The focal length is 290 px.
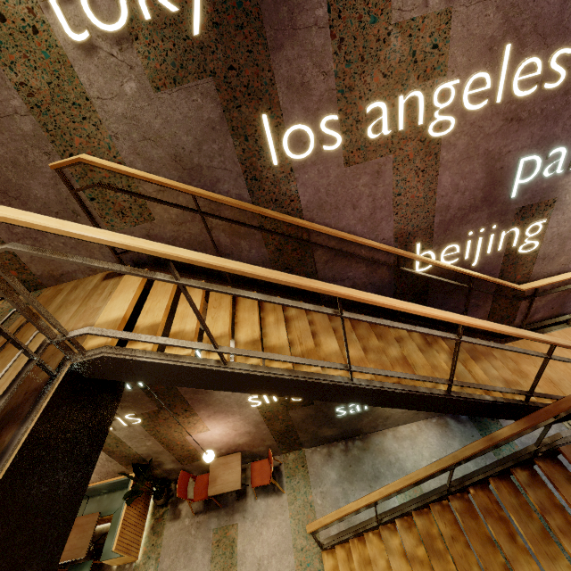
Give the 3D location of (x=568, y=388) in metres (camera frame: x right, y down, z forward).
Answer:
(3.84, 1.40, 3.87)

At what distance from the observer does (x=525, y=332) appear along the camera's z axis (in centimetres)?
261

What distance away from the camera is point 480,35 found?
2.40 meters

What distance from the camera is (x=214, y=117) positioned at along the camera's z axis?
8.20ft

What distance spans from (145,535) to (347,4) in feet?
27.9

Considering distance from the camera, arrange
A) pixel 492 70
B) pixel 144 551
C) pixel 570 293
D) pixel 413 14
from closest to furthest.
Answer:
1. pixel 413 14
2. pixel 492 70
3. pixel 570 293
4. pixel 144 551

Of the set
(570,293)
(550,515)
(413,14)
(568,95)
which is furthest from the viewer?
(570,293)

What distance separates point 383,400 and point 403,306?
47.9 inches

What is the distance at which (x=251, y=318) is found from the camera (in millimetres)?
3016

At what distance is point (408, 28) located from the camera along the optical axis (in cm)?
232

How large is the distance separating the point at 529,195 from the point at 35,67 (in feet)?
16.2

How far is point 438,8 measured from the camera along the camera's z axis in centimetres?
227

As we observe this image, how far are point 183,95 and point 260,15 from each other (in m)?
0.83

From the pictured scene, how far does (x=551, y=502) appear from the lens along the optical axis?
328 centimetres

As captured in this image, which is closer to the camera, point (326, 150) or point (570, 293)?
point (326, 150)

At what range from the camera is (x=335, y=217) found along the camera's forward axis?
3.19m

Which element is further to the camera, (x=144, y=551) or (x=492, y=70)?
(x=144, y=551)

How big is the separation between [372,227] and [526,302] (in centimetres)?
307

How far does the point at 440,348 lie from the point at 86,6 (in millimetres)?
4868

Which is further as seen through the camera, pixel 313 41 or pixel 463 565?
pixel 463 565

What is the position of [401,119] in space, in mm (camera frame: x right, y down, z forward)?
(1086, -1556, 2684)

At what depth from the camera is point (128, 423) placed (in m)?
4.88

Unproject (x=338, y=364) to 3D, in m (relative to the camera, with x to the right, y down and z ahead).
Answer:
(0.48, 0.71, 2.56)
